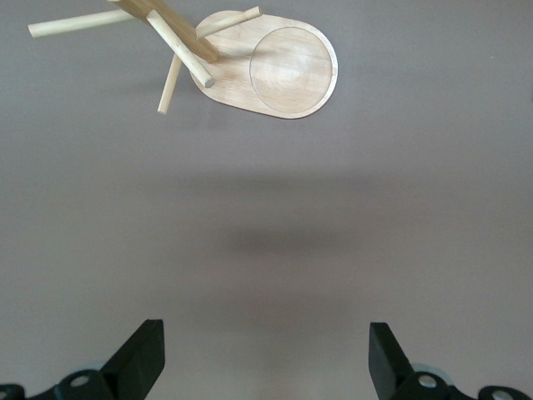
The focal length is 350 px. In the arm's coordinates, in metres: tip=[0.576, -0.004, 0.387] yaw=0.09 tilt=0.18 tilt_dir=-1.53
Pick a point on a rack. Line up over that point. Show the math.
Rack: pixel (288, 61)
Going straight down, the gripper lands at: (285, 169)
Gap right in the picture ~ 0.008 m
Gap up in the picture ~ 0.158 m
Picture right, in the arm's axes = (cos(yaw), sin(yaw)) = (cos(0.09), sin(0.09)) = (0.996, 0.090)
Picture up, in the arm's axes = (-sin(yaw), cos(yaw)) = (-0.090, 0.996)
Move = gap right * picture right + gap up * picture up = 0.008 * (0.996, 0.090) + 0.158 * (-0.090, 0.996) = (-0.006, 0.158) m
Target = tip + move = (0.576, -0.004) + (-0.006, 0.158) = (0.570, 0.154) m
Length of the move = sqrt((-0.006)**2 + 0.158**2) = 0.158 m
Already lined up (within 0.02 m)? 0.158 >= 0.02, so no
